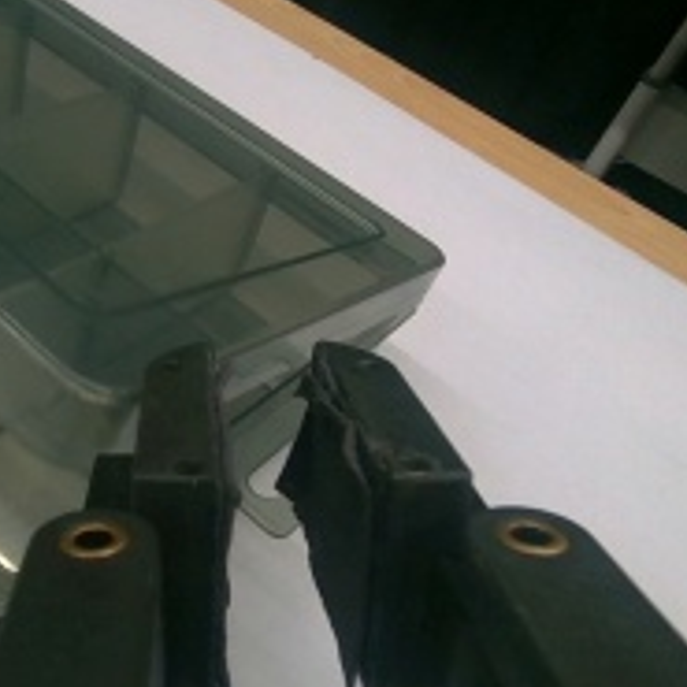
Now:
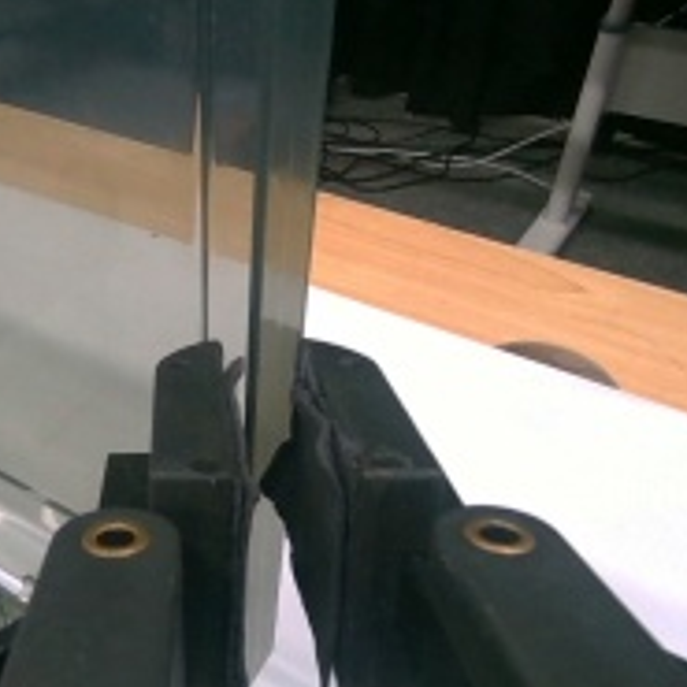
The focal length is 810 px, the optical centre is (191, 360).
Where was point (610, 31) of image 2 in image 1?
[650, 84]
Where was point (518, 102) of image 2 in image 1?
[541, 129]
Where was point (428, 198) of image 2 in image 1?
hidden
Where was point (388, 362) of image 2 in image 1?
[491, 198]
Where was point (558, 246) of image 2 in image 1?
hidden
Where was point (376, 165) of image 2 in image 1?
hidden
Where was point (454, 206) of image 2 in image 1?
hidden
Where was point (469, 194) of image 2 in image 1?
hidden
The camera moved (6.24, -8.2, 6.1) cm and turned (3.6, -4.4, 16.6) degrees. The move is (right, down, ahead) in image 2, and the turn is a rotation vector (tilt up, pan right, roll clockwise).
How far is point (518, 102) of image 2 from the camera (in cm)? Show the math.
Same point in image 1: (541, 129)
Lens distortion: small
With the camera's turn undone = (541, 129) rotated by (-3.6, 4.4, -16.6) degrees = (533, 76)
Shift in y = 76 − 102 = -26 px
Pixels from centre = 76 − 360 = -284 px
Depth = (focal length × move down − pixels from centre × move ahead) / shift = (810 × (-8.2) − (-284) × 6.1) / (-26) = (-6642 − (-1732.4)) / (-26) = -4909.6 / (-26) = 188.8 cm
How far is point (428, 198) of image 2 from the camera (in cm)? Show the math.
Same point in image 1: hidden, so can't triangulate
Estimated depth ≈ 167.2 cm
